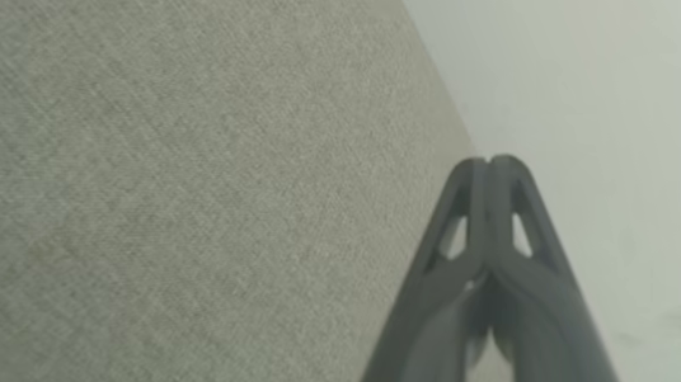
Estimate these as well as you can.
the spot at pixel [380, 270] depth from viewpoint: 29.5 centimeters
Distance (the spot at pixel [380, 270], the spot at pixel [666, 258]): 62.6 centimeters
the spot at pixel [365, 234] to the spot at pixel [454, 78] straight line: 43.8 centimeters
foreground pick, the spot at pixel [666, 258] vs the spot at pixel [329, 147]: the spot at pixel [329, 147]
